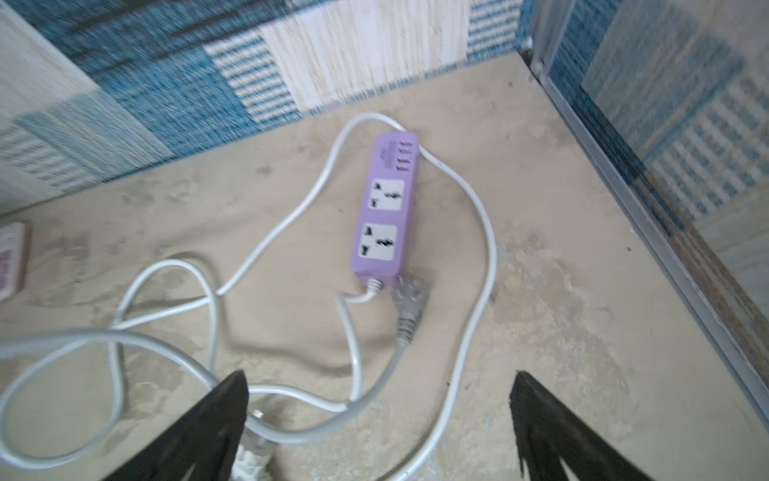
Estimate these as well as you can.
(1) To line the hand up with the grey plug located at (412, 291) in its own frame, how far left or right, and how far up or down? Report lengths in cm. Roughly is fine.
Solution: right 3, down 8
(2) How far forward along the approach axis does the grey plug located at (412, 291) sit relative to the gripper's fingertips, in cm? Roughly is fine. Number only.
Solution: 16
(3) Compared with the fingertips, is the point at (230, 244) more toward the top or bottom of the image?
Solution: top
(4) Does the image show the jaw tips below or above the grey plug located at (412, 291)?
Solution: below
